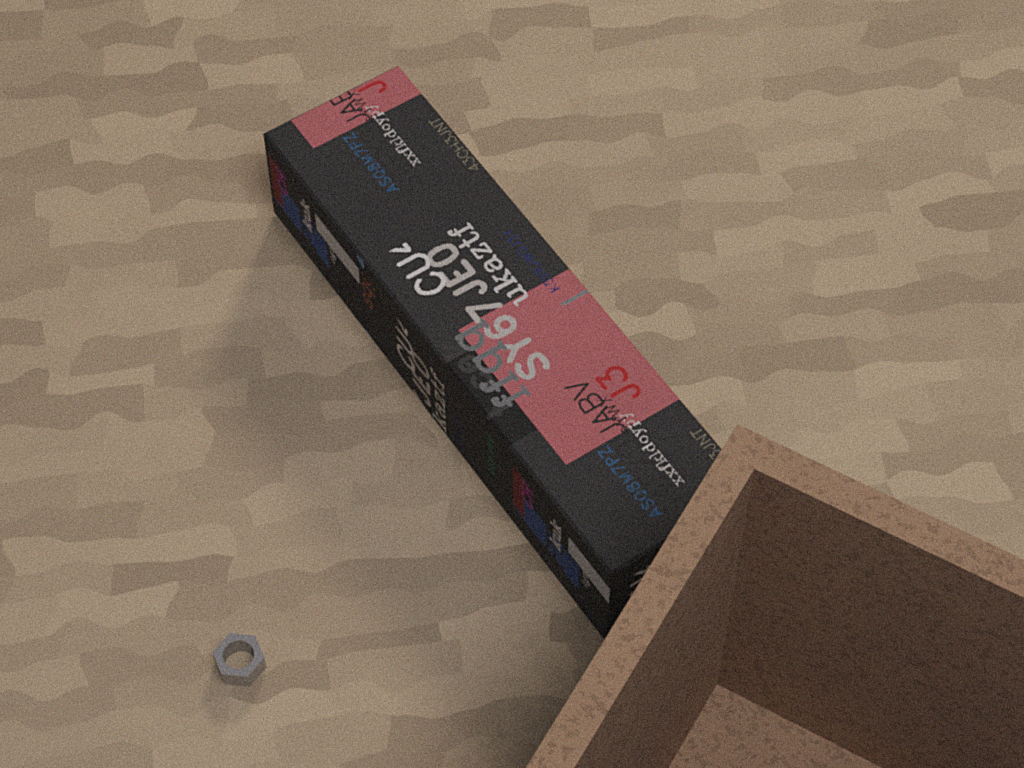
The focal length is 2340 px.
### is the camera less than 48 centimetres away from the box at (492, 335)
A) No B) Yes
A

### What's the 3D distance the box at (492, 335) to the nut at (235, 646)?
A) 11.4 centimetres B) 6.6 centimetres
A

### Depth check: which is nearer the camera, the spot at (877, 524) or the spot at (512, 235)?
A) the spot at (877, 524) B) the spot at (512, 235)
A

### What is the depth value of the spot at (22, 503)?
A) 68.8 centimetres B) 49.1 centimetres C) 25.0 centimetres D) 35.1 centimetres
A

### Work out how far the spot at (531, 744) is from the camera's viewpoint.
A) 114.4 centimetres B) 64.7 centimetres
B

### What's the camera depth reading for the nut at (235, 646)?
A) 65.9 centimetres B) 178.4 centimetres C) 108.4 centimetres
A

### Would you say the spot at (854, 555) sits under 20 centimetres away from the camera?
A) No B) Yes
A

